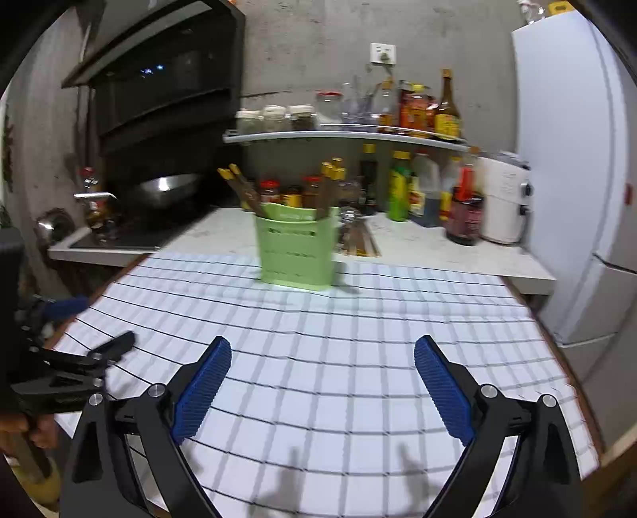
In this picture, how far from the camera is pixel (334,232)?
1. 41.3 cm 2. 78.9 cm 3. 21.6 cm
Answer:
1. 41.3 cm
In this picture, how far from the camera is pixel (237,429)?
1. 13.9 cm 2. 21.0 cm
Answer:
2. 21.0 cm
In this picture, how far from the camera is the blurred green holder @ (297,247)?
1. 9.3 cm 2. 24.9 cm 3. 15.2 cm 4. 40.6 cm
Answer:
4. 40.6 cm
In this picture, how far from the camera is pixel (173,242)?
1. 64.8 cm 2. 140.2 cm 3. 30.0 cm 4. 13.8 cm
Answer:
1. 64.8 cm
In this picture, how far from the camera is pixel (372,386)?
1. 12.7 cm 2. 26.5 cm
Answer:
2. 26.5 cm
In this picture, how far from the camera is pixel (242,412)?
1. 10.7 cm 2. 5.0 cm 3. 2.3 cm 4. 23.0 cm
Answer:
4. 23.0 cm
